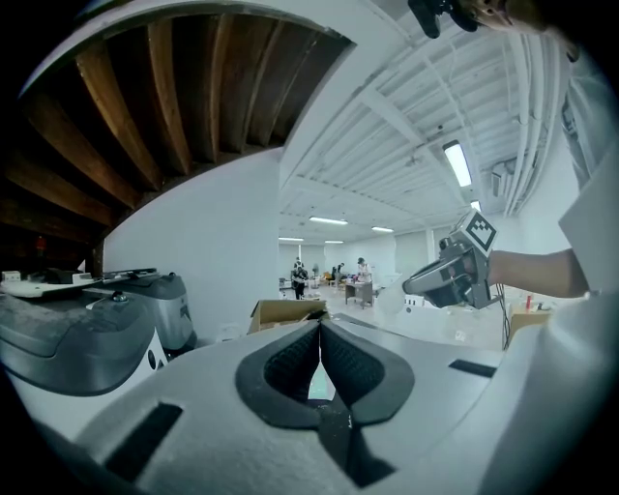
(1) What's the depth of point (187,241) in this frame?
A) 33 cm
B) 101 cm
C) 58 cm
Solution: B
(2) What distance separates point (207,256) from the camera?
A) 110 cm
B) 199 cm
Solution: A
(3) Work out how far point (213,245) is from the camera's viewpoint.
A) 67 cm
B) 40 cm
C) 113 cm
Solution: C
